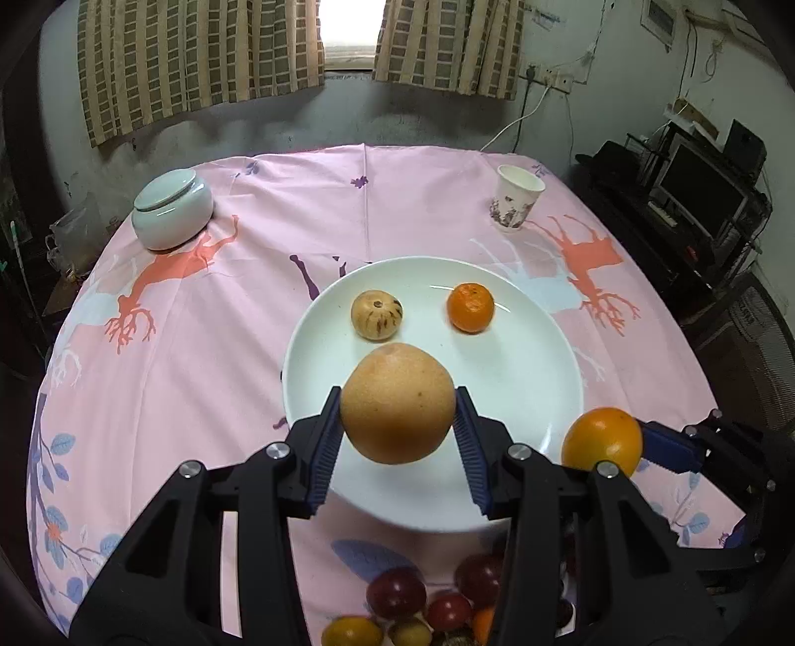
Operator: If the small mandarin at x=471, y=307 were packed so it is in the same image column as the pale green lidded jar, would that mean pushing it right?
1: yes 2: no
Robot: 2
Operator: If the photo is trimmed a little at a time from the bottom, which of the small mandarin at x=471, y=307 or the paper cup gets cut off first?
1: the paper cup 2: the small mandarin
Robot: 2
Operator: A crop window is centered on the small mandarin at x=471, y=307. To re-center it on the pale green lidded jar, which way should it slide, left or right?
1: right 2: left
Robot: 2
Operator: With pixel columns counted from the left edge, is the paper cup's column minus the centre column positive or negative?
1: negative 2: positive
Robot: 2
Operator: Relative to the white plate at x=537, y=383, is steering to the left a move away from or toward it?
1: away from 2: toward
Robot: 1
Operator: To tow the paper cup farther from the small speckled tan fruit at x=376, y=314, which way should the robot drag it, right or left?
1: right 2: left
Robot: 1
